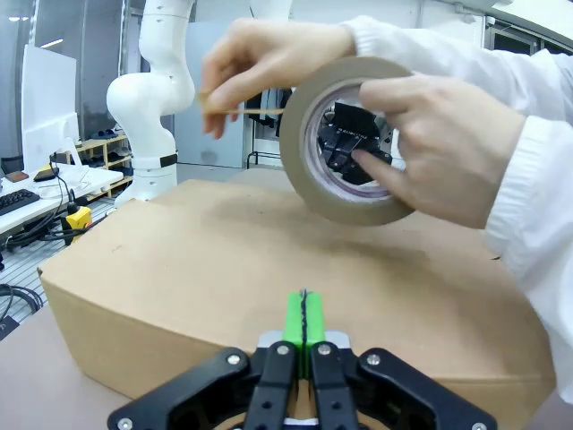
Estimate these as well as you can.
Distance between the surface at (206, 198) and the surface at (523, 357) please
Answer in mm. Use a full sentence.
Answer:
The actual distance between the surface at (206, 198) and the surface at (523, 357) is close to 320 mm.
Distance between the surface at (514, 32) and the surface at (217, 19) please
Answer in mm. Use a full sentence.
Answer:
The actual distance between the surface at (514, 32) and the surface at (217, 19) is close to 3989 mm.
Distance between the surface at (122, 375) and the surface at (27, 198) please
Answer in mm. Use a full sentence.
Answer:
The actual distance between the surface at (122, 375) and the surface at (27, 198) is close to 877 mm.
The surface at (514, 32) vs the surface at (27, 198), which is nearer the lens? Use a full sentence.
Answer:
For the surface at (514, 32) versus the surface at (27, 198), closer to the camera is the surface at (27, 198).
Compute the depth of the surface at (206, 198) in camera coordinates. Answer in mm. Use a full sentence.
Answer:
Looking through the camera, the surface at (206, 198) is about 340 mm away.
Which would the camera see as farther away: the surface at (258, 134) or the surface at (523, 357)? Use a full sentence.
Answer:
Of the surface at (258, 134) and the surface at (523, 357), the one sitting further away is the surface at (258, 134).
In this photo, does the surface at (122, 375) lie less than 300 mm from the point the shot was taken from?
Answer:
yep
